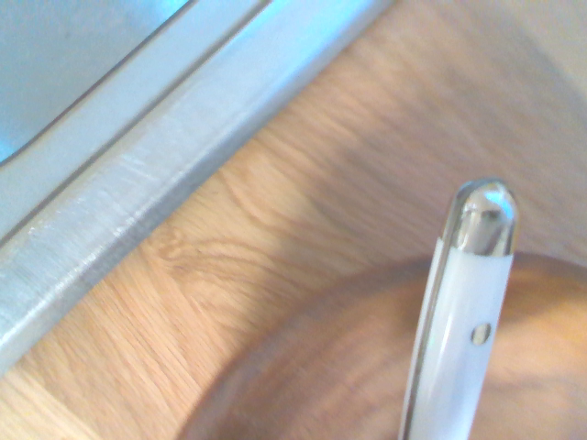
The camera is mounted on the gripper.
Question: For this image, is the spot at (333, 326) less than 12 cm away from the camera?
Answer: No.

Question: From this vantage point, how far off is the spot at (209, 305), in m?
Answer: About 0.18 m.

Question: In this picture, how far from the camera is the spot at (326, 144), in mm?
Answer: About 186 mm.

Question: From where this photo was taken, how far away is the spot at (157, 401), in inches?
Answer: About 7 in.

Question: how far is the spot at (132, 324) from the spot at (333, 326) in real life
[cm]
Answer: About 6 cm.

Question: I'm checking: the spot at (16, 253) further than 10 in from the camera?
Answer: No.

